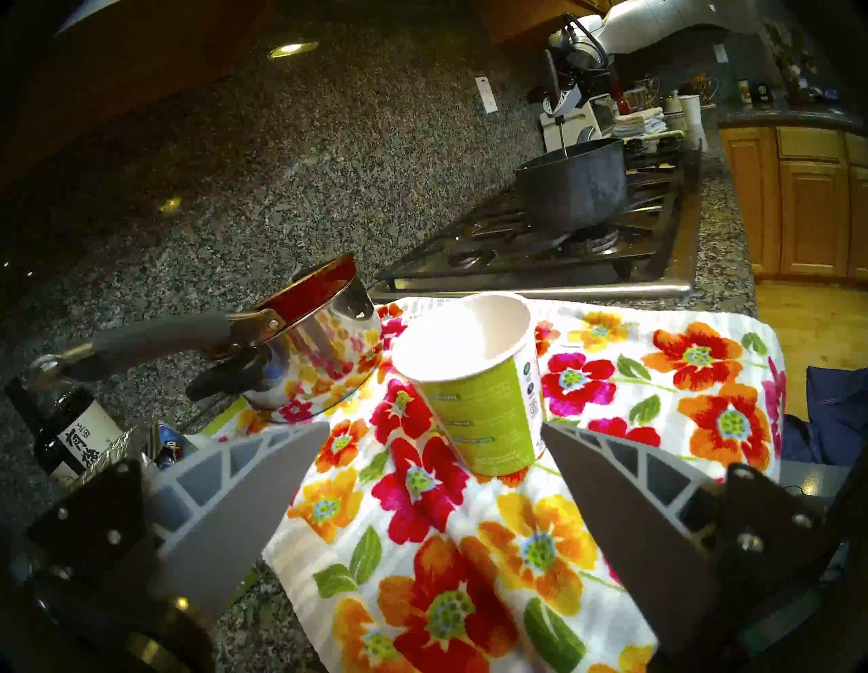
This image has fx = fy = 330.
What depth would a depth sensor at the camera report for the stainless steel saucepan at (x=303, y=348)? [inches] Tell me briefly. The stainless steel saucepan at (x=303, y=348) is at a depth of 12.2 in.
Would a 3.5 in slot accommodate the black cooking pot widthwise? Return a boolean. false
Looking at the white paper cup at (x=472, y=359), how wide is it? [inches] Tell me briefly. The width across the white paper cup at (x=472, y=359) works out to 2.6 in.
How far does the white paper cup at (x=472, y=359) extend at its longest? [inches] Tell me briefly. The longest measurement of the white paper cup at (x=472, y=359) is around 4.5 in.
